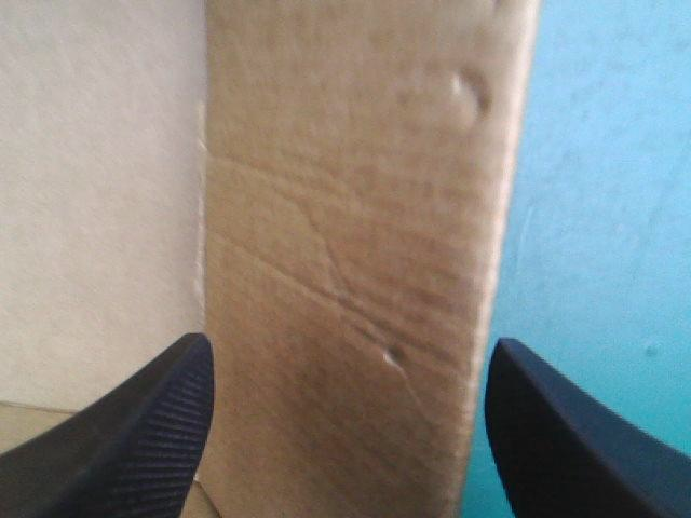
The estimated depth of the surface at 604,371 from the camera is 19.5 centimetres.
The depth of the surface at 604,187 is 18.0 centimetres.
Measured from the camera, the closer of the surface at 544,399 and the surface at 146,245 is the surface at 544,399.
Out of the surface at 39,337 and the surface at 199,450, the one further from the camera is the surface at 39,337.
